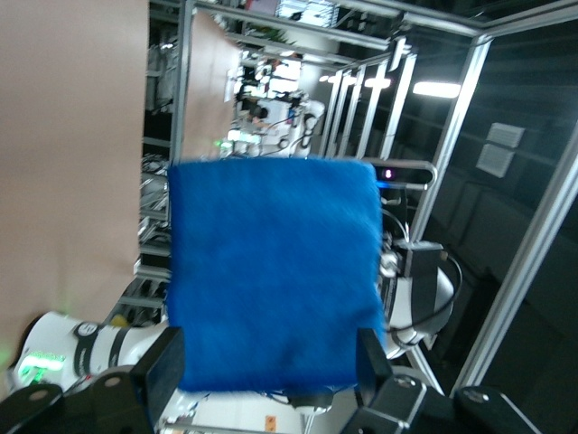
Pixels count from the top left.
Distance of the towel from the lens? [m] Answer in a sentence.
The z-distance from the camera to the towel is 0.169 m.
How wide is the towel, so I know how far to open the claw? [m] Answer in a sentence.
From the image, the width of the towel is estimated at 0.099 m.
